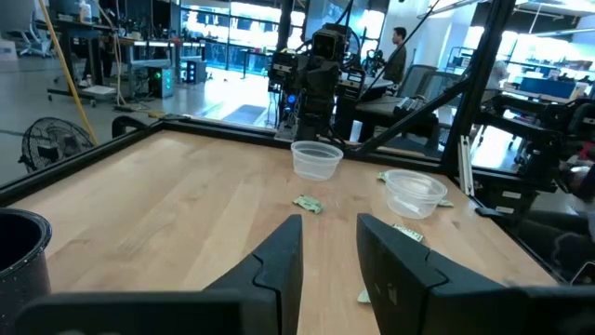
Question: After rotating the picture half a turn, is the green packet at (304, 201) on the right or left of the black mug? Return JSON.
Answer: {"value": "left"}

Question: To bring the camera into contact with one of the green packet at (304, 201) or the black mug, which needs less travel? Return JSON.
Answer: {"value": "the black mug"}

Question: An arm moving in from the image's right side grabs the first object it reaches horizontally. Which is it, the black mug or the green packet at (304, 201)? Return JSON.
Answer: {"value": "the green packet"}

